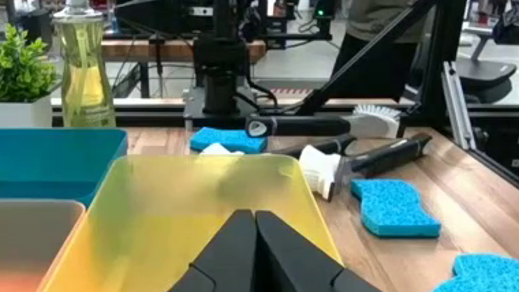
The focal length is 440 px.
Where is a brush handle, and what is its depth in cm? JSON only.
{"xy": [262, 126], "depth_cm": 72.2}
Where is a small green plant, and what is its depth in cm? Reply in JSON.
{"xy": [17, 79], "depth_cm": 69.8}
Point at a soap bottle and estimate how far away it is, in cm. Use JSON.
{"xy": [86, 93], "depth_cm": 60.9}
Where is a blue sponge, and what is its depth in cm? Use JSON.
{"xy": [506, 291], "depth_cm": 35.3}
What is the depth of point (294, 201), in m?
0.44
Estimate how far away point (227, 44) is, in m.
0.69
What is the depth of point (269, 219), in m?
0.10
